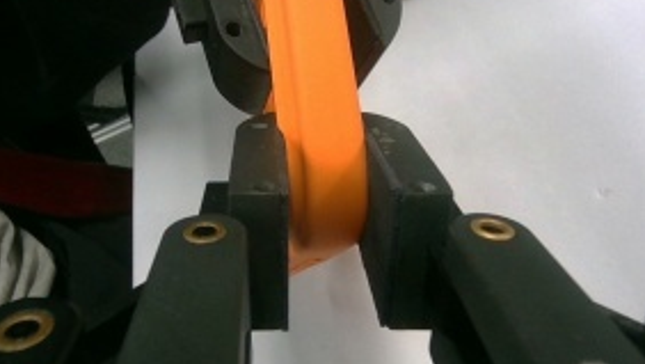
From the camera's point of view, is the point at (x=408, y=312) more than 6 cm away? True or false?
True.
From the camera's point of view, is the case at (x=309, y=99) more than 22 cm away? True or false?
False.
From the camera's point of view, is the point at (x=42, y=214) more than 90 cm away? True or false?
False.
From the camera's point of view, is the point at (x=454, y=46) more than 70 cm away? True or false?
False.
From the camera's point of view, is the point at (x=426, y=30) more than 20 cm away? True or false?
True.
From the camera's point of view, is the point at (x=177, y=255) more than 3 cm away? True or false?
True.
